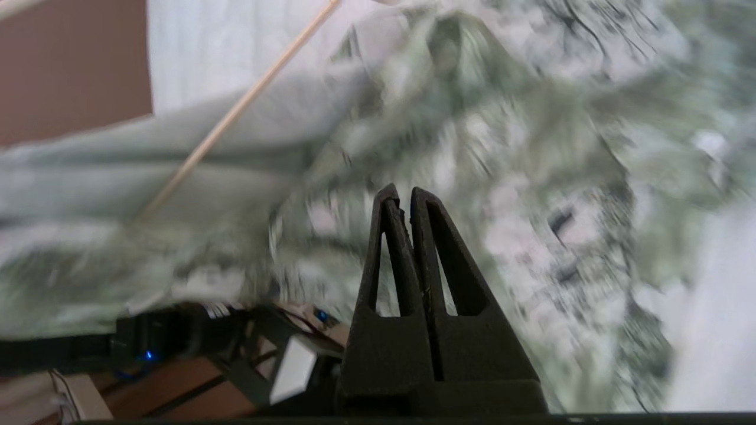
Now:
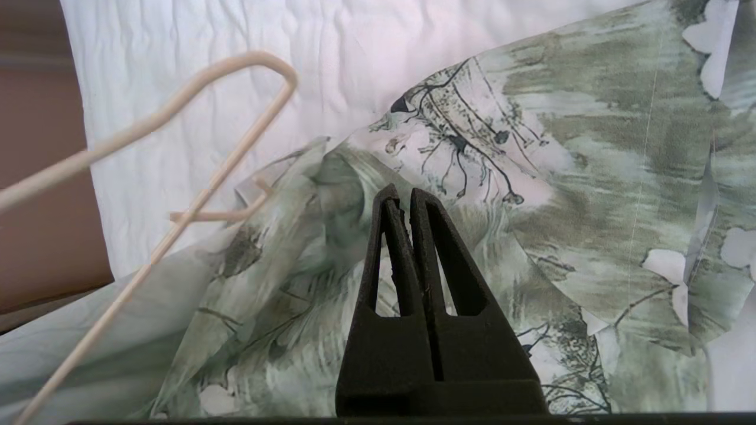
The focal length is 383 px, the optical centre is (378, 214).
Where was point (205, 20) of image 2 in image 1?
out of view
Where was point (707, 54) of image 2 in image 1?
out of view
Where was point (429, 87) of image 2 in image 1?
out of view
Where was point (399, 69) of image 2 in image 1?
out of view
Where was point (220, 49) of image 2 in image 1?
out of view
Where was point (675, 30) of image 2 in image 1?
out of view
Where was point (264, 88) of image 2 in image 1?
out of view
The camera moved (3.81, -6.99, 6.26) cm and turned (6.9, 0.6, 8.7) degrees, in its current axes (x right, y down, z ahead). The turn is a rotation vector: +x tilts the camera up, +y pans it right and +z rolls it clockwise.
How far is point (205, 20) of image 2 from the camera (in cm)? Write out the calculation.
Same point in image 1: out of view, so can't triangulate
Depth by eye ≈ 38.7 cm
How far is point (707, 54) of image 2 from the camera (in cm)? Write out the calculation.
Same point in image 1: out of view, so can't triangulate
Depth by eye ≈ 14.6 cm
